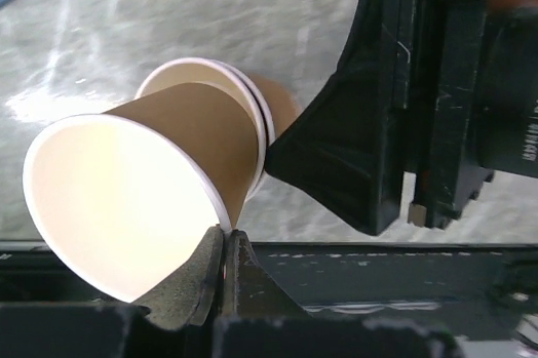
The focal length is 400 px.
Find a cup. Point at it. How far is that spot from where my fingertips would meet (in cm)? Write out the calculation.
Where the fingertips would meet: pixel (230, 237), depth ~ 14.9 cm
Cup: pixel (127, 184), depth ~ 18.3 cm
Ahead = object depth - fingertip depth = 18.3 - 14.9 = 3.4 cm
Right of the fingertips ~ -4.8 cm
Down from the fingertips ~ -2.0 cm
Distance = sqrt(ahead**2 + right**2 + down**2) = sqrt(3.4**2 + (-4.8)**2 + (-2.0)**2) = 6.2 cm
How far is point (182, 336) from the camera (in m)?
0.05
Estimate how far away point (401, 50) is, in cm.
12.3
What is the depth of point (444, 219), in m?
0.15
